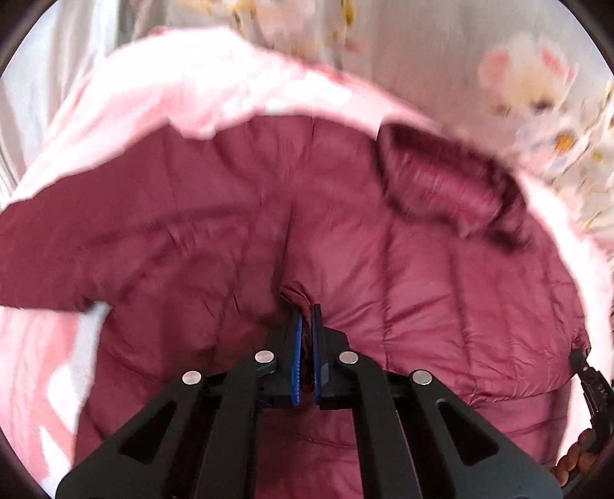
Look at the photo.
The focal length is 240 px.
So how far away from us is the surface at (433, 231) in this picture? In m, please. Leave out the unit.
0.203
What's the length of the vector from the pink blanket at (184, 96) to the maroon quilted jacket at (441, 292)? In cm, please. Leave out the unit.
36.7
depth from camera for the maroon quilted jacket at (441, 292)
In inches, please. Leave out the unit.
6.5
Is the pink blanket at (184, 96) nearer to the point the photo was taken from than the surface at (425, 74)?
Yes
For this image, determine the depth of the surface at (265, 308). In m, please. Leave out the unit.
0.136
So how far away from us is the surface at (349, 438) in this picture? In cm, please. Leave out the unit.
9.8
